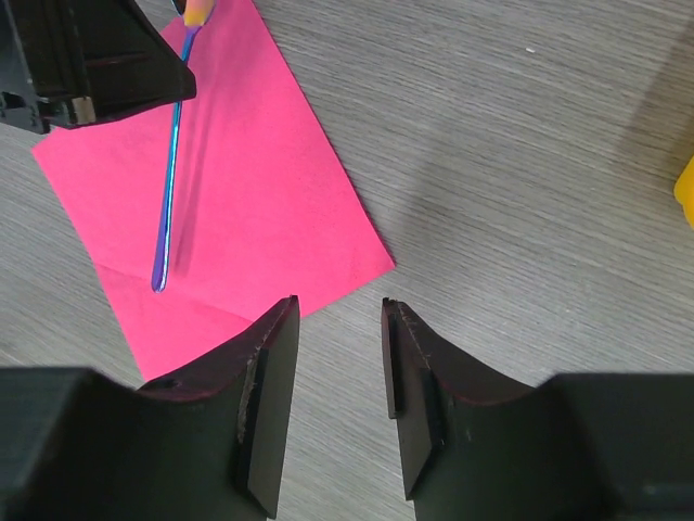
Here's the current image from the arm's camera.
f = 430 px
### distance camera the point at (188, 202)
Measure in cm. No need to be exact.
Around 28 centimeters.

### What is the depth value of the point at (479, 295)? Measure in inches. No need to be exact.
Around 9 inches.

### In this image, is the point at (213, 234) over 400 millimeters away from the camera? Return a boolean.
False

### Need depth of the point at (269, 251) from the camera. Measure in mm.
Around 269 millimeters.

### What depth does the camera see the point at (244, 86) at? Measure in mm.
Around 256 millimeters.

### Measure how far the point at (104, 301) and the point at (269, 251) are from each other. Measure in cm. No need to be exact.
Around 15 centimeters.

